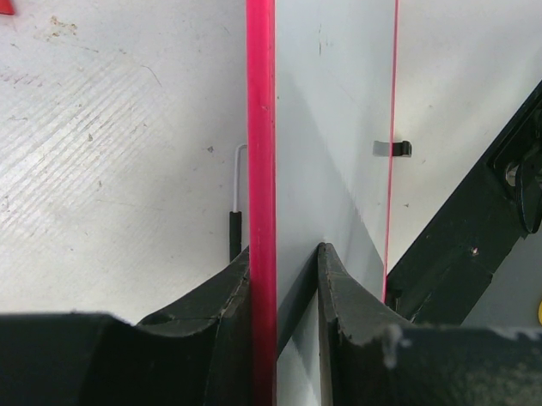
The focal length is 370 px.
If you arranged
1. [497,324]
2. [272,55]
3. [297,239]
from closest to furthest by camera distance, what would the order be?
[272,55]
[297,239]
[497,324]

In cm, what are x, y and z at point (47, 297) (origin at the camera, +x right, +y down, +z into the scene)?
(-16.3, 6.9, 28.4)

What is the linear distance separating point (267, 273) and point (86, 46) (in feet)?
0.814

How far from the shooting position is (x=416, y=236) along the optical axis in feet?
1.291

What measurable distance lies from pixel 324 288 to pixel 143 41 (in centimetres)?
25.7

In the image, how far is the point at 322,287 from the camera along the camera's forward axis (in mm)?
99

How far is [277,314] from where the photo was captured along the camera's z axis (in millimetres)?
107

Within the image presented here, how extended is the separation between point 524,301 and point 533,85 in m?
0.282

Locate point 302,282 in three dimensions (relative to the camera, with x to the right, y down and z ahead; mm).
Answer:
(11, 27, 126)

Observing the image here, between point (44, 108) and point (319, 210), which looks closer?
point (319, 210)

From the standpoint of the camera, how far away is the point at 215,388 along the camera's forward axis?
0.230ft

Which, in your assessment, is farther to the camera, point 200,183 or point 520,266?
point 520,266

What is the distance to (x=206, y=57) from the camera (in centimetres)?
29.8

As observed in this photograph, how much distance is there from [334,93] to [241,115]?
17.6 cm

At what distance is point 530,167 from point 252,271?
0.467 meters

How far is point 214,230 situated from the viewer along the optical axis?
1.044ft

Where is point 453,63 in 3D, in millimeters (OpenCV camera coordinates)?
(195, -149, 379)

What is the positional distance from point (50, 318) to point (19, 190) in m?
0.280

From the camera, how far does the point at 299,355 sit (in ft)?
0.426

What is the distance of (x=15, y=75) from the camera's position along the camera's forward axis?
26.1 centimetres

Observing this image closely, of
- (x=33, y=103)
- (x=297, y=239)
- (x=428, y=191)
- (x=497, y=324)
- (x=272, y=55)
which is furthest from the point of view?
(x=497, y=324)

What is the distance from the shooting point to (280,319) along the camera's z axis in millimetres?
111

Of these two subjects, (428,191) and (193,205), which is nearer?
(193,205)
